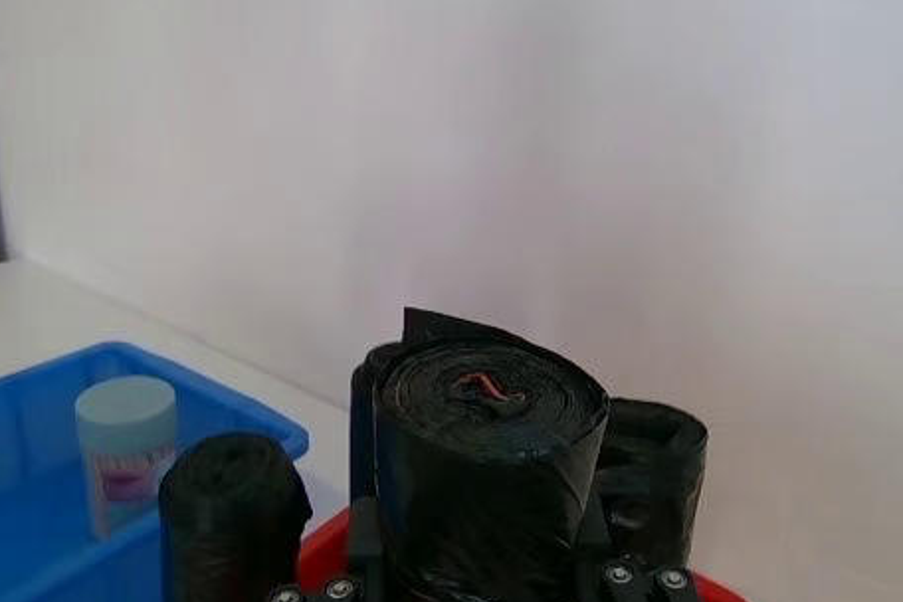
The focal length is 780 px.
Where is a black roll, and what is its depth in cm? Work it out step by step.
Pixel: (488, 422)
Endpoints: (378, 491), (577, 525)
Size in pixels = sqrt((577 - 378)^2 + (525 - 491)^2) = 202 px
Physical size ≈ 3.8 cm
Distance from the camera = focal length * physical size / size in pixels = 780 * 3.8 / 202 = 14.7 cm
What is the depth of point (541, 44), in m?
0.41
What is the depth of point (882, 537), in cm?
37.5
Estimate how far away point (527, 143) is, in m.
0.43
